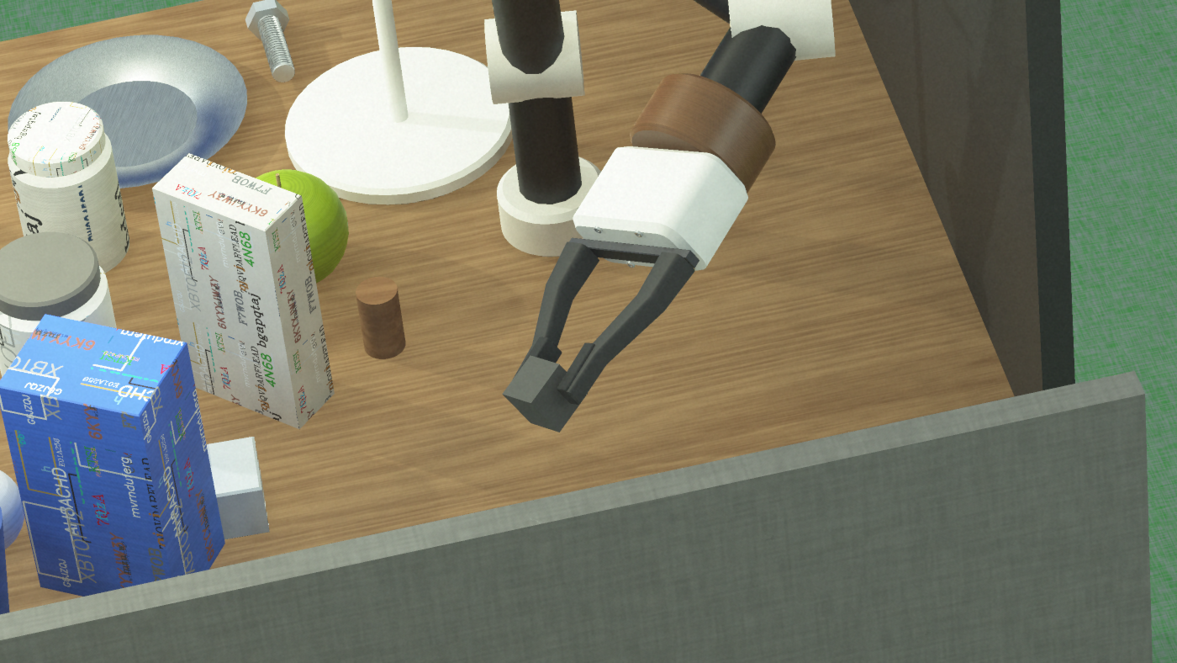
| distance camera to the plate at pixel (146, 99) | 3.50 meters |
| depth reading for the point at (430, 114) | 3.45 meters |
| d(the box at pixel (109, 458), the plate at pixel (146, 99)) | 0.50 meters |
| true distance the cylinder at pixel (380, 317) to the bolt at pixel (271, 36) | 0.32 meters |
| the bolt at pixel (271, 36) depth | 3.52 meters |
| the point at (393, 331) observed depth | 3.28 meters |
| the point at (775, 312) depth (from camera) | 3.29 meters |
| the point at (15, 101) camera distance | 3.50 meters |
